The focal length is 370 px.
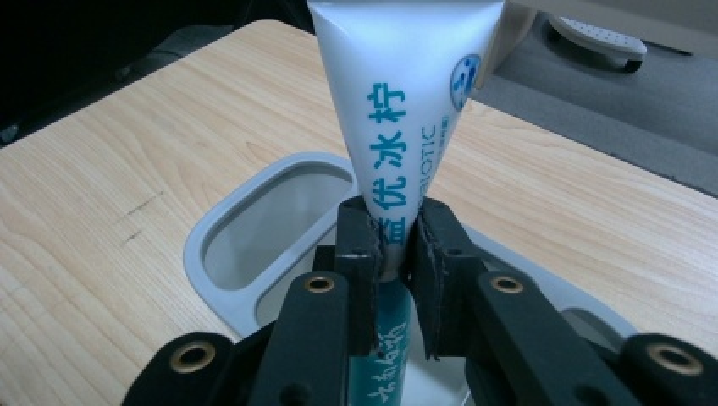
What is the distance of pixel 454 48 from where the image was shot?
0.213 ft

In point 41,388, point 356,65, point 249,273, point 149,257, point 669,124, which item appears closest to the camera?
point 356,65

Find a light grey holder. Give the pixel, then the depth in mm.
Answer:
(220, 222), 138 mm

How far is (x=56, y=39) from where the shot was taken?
42.83 inches

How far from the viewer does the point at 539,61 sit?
148.1cm

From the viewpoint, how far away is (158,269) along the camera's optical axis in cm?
24.5

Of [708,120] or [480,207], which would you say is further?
[708,120]

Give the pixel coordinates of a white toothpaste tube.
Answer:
(403, 110)

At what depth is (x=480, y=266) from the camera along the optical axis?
7.6 cm

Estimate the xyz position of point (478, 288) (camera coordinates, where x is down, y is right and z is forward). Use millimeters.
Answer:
(16, 23, 69)

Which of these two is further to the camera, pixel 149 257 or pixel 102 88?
pixel 102 88

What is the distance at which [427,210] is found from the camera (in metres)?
0.095

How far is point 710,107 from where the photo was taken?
1315 mm

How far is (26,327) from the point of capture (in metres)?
0.220

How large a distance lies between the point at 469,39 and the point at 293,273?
93 millimetres

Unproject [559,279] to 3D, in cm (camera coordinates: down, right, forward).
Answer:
(2.5, 6.5, 11.8)

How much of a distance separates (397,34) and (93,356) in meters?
0.246

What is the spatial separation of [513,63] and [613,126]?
446 millimetres

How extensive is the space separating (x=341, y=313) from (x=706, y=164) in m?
1.536
